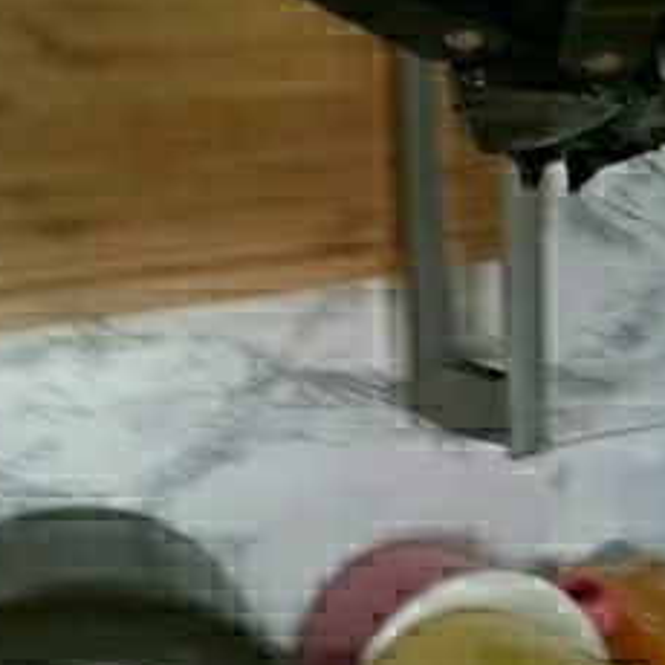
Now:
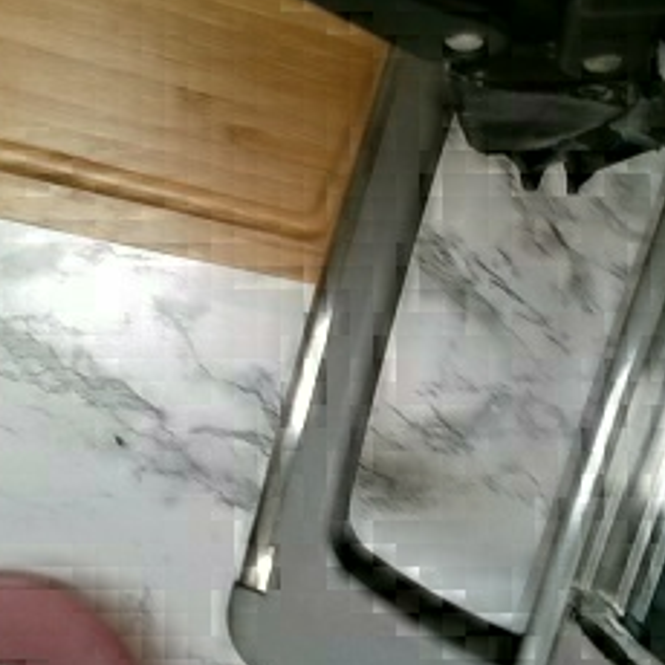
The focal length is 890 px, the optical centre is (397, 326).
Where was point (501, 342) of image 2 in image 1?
[639, 254]
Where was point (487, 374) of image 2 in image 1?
[638, 280]
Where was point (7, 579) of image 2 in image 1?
[382, 553]
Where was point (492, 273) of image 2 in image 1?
[617, 206]
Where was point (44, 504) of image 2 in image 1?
[382, 490]
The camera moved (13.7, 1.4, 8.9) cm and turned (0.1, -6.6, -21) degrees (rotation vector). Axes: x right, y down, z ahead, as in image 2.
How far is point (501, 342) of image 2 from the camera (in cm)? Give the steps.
Match in image 1: (639, 254)
Lens distortion: small
With the camera's turn undone = (639, 254) rotated by (-0.1, 6.6, 21) degrees = (761, 367)
Shift in x = 761 - 501 = 260 px
Pixels from centre = 761 - 397 = 364 px
Depth = (focal length × move right - pixels from centre × move ahead) / shift = (890 × 13.7 - 364 × 8.9) / 260 = (12193 - 3239.6) / 260 = 8953.4 / 260 = 34.4 cm
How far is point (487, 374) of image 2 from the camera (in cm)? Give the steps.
Match in image 1: (638, 280)
Lens distortion: small
With the camera's turn undone = (638, 280) rotated by (-0.1, 6.6, 21) degrees = (750, 392)
Shift in x = 750 - 487 = 263 px
Pixels from centre = 750 - 397 = 353 px
Depth = (focal length × move right - pixels from centre × move ahead) / shift = (890 × 13.7 - 353 × 8.9) / 263 = (12193 - 3141.7) / 263 = 9051.3 / 263 = 34.4 cm
